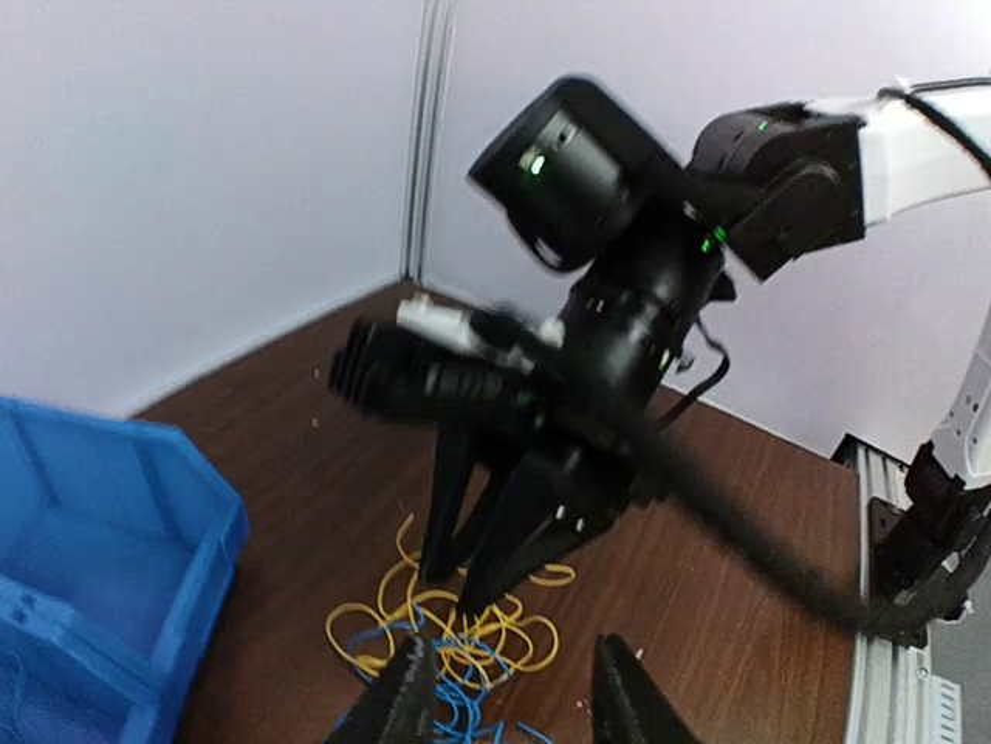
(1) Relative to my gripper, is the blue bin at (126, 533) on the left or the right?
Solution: left
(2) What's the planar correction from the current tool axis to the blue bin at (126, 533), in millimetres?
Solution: 311 millimetres to the left and 157 millimetres down
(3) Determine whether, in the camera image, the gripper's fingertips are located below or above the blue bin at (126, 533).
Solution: below
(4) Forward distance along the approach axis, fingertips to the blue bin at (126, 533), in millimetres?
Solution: 187 millimetres
